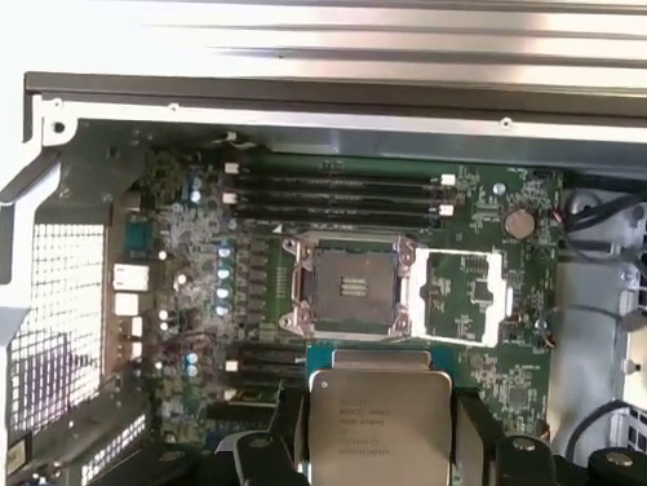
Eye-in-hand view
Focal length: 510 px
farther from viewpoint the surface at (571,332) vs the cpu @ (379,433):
the surface at (571,332)
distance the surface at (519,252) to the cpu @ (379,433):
0.24 meters
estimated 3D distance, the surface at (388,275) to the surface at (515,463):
0.26 meters
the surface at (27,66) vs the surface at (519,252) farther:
the surface at (519,252)
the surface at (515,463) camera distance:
0.10 meters
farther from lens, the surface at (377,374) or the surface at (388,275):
the surface at (388,275)
